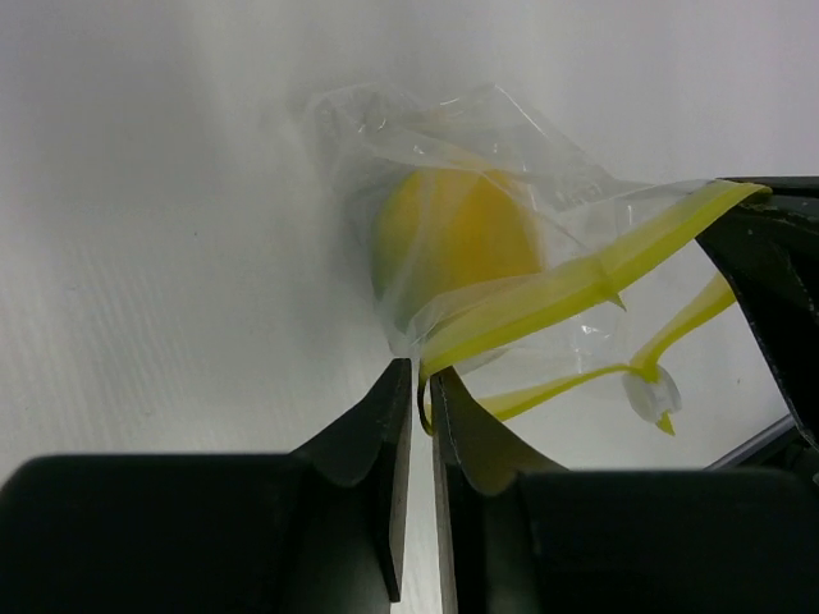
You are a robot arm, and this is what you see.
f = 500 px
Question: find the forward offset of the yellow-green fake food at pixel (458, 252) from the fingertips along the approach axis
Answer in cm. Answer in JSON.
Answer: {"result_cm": 6.6}

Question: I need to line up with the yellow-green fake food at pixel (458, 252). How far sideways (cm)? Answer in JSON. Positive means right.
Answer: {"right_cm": 1.6}

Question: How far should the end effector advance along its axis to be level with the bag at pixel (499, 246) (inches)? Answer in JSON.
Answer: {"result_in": 2.8}

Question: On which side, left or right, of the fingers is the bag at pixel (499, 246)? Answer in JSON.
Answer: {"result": "right"}

